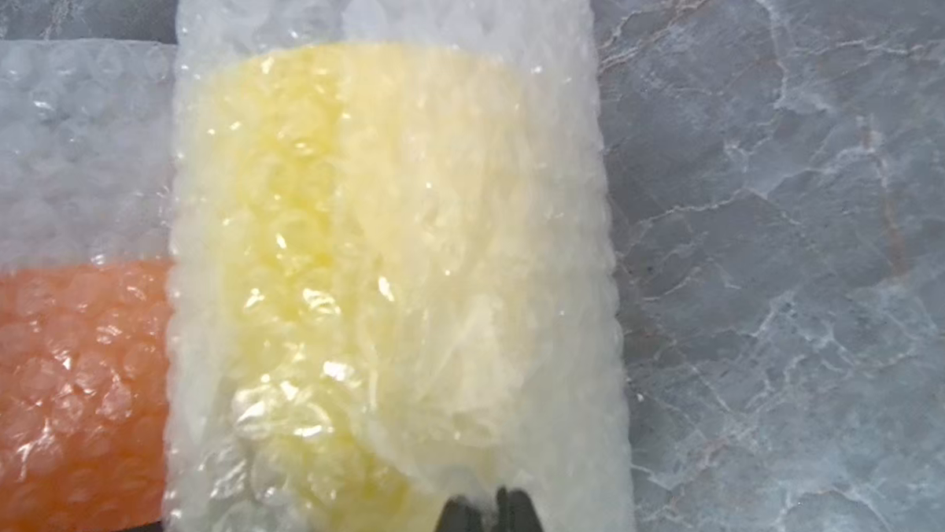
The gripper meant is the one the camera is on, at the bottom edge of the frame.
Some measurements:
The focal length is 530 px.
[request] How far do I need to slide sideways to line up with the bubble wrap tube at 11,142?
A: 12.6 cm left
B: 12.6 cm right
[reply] A
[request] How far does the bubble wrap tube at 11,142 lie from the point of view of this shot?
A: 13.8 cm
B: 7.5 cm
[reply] A
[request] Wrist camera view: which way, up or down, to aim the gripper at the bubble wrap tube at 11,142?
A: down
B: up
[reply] B
